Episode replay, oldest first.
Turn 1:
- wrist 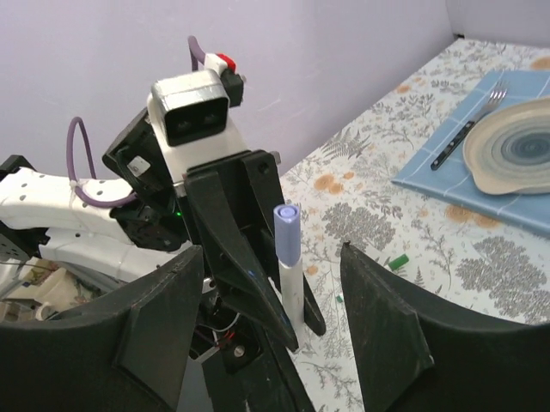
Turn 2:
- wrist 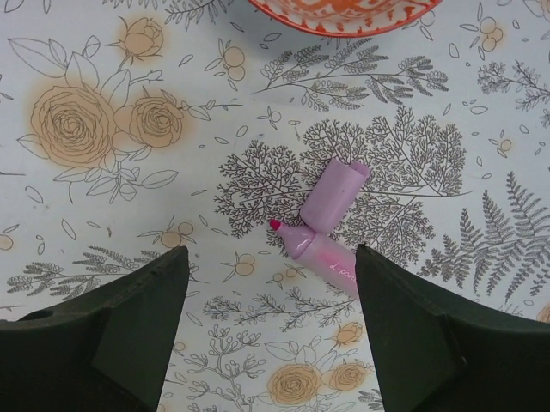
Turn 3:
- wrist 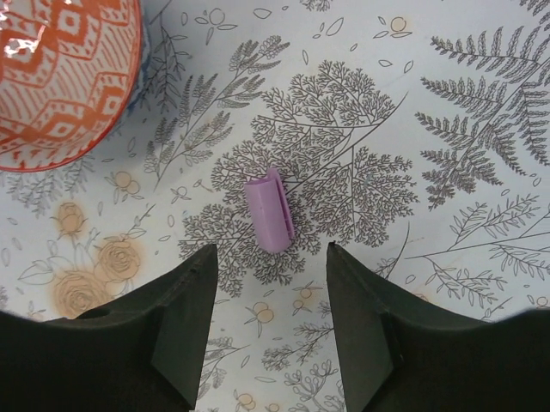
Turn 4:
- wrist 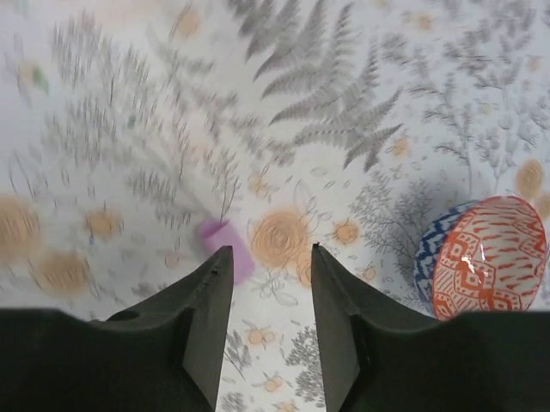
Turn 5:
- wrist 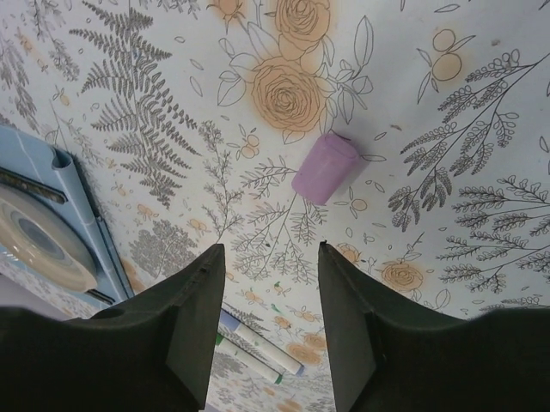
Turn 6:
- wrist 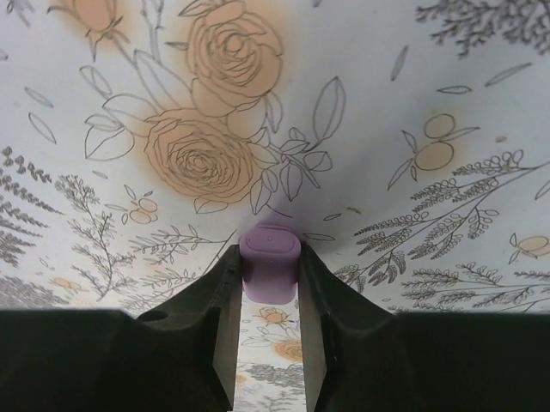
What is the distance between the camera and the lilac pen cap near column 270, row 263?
The depth is 13.2 cm.
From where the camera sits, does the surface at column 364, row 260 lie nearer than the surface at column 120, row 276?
Yep
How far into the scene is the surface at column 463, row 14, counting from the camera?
The surface at column 463, row 14 sits about 7.5 cm away.
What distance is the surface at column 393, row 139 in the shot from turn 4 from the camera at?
About 25.6 cm.
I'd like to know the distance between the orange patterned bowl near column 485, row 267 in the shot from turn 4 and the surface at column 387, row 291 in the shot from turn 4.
Somewhere around 8.9 cm.
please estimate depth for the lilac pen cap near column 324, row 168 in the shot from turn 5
18.2 cm.
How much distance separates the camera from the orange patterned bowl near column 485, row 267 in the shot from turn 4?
That's 28.8 cm.
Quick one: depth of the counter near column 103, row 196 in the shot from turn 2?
Estimated at 18.4 cm.
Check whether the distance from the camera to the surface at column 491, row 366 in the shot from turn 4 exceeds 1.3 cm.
Yep
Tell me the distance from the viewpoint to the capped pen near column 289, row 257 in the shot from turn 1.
The capped pen near column 289, row 257 in the shot from turn 1 sits about 16.5 cm away.
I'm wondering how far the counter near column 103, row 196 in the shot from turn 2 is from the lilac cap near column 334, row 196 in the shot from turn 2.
Roughly 12.6 cm in a straight line.
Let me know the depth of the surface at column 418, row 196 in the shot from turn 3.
19.0 cm from the camera.
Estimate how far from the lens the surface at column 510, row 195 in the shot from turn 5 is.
Around 16.3 cm.
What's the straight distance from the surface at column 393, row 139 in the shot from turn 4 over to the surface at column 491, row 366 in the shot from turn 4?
They're about 24.6 cm apart.
